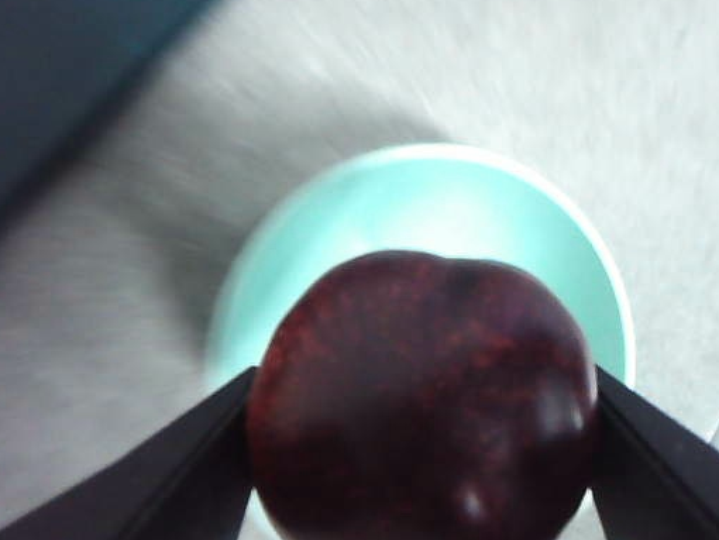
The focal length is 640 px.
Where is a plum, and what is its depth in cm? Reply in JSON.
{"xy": [425, 408], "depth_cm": 9.1}
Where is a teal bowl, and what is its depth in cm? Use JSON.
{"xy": [427, 193], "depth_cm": 22.2}
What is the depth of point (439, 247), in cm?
22.9
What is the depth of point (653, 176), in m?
0.263
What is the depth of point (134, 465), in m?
0.086
